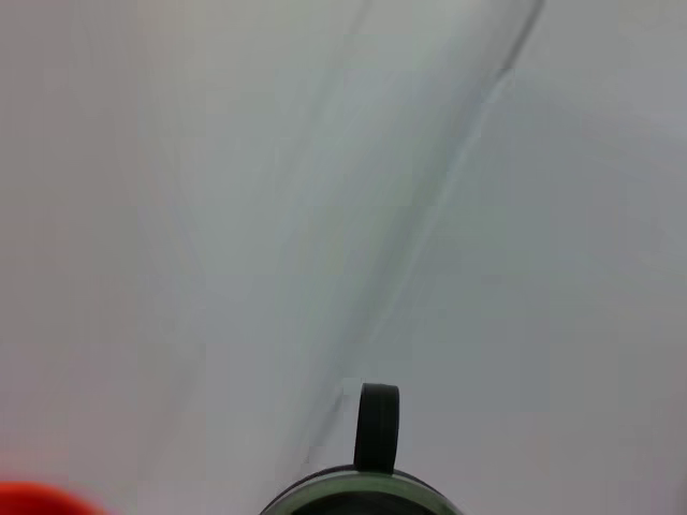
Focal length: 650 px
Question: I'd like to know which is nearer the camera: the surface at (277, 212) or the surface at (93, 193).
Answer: surface at (93, 193)

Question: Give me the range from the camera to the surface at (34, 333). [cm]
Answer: 36.2

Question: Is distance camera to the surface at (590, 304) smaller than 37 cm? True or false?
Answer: False

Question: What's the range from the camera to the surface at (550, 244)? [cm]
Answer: 80.4

